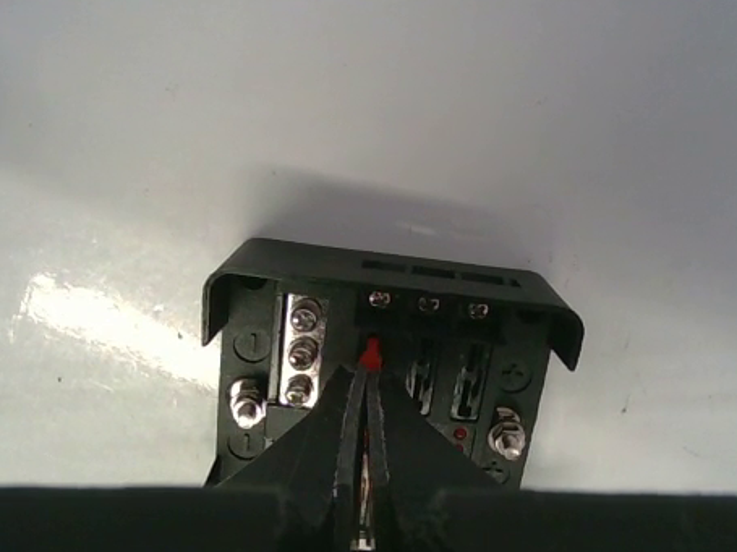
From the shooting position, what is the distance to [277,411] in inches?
6.13

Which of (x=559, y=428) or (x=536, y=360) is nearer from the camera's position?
(x=536, y=360)

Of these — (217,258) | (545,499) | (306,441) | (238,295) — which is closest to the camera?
(545,499)

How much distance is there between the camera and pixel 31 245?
0.174m

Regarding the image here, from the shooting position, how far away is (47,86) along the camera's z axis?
16.2cm

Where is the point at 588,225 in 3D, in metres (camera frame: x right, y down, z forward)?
(0.058, -0.013, 0.168)

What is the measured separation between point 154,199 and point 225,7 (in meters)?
0.052

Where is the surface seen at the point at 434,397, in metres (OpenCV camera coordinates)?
(0.016, 0.030, 0.155)

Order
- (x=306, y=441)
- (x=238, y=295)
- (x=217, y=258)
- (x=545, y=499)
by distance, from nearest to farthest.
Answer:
(x=545, y=499)
(x=306, y=441)
(x=238, y=295)
(x=217, y=258)

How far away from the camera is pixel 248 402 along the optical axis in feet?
0.510

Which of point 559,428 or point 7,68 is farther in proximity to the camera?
point 559,428

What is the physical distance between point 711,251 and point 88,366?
0.582 ft

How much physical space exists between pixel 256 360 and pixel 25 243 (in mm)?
75

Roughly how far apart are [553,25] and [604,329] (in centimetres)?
8.1

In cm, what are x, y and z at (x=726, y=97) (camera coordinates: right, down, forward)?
(8.9, -4.4, 15.7)

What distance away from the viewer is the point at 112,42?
15.9 centimetres

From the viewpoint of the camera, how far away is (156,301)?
0.178 m

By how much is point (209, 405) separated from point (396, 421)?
0.324 feet

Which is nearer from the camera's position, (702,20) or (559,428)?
(702,20)

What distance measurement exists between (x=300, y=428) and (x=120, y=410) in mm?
109

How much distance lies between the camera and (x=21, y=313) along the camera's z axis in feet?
0.592

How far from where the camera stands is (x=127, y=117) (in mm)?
164

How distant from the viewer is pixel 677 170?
0.163m
